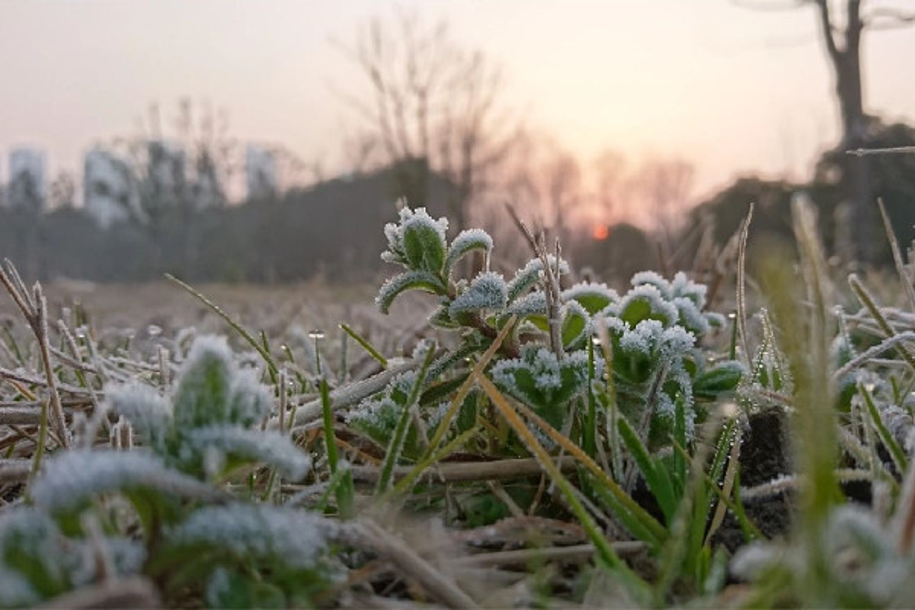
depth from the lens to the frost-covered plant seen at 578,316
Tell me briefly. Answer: 0.312m from the camera.
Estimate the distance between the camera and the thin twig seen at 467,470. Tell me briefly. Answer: Around 0.286m.
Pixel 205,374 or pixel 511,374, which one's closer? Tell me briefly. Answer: Should be pixel 205,374.
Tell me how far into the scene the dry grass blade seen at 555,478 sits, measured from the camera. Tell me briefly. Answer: About 0.255m from the camera.
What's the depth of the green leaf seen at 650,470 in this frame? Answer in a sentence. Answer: Its depth is about 0.265m.
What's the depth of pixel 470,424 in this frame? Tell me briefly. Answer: Approximately 0.304m.
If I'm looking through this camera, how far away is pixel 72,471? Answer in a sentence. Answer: It's about 0.207m away.
